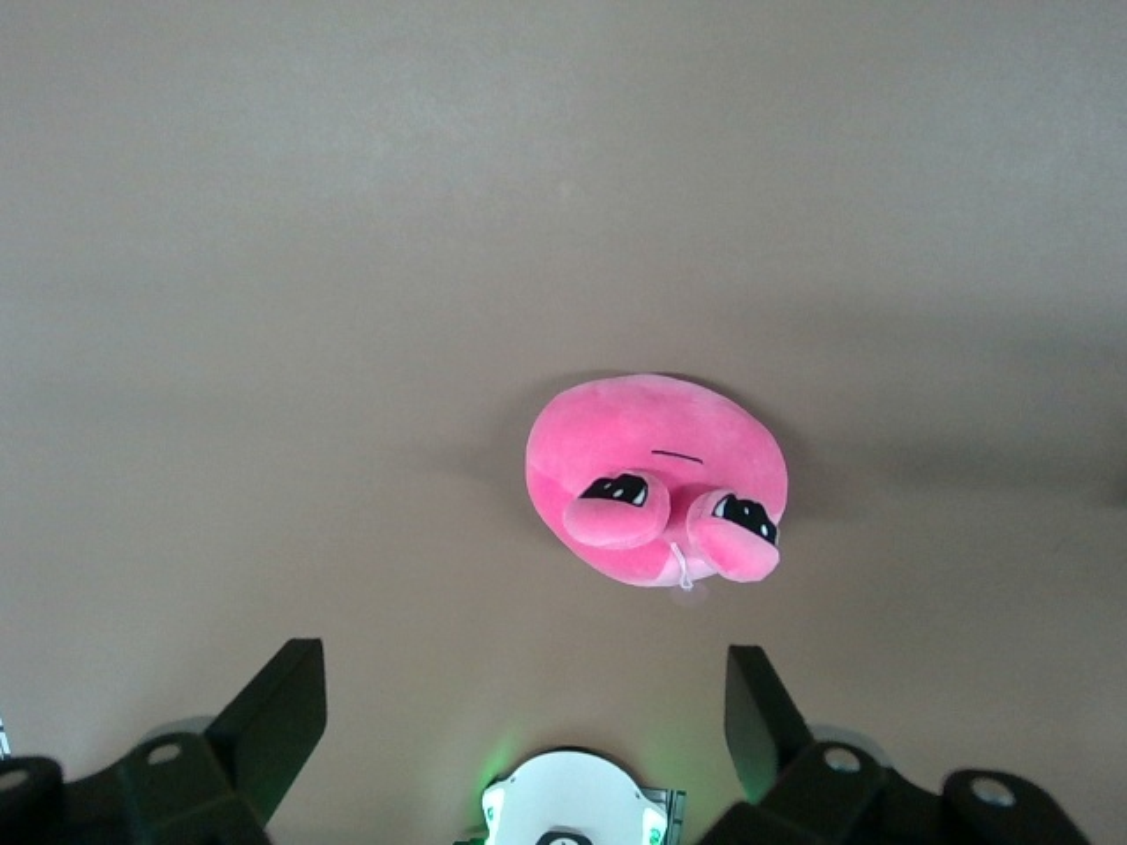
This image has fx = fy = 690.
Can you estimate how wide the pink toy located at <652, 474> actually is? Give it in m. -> 0.183 meters.
